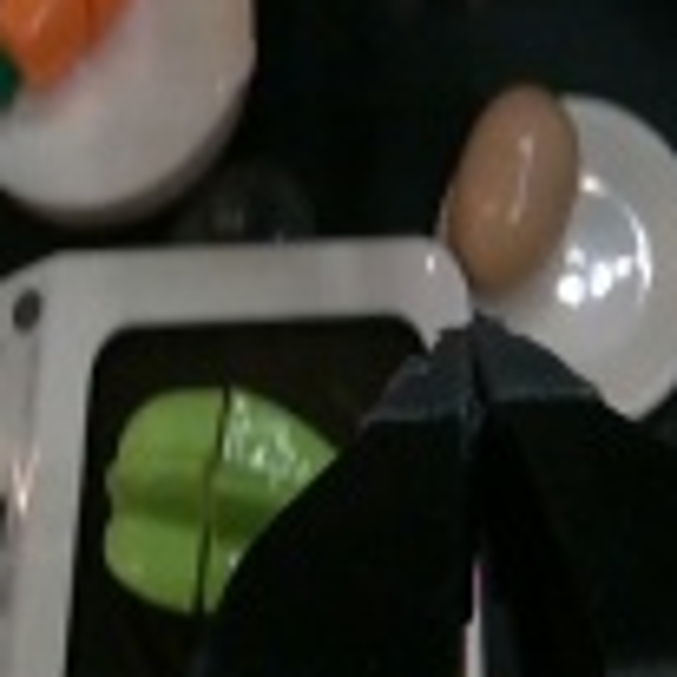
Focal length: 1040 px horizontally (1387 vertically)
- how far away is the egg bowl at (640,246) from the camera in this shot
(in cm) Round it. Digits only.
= 37
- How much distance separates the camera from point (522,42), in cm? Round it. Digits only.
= 41
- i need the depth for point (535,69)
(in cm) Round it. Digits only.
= 41
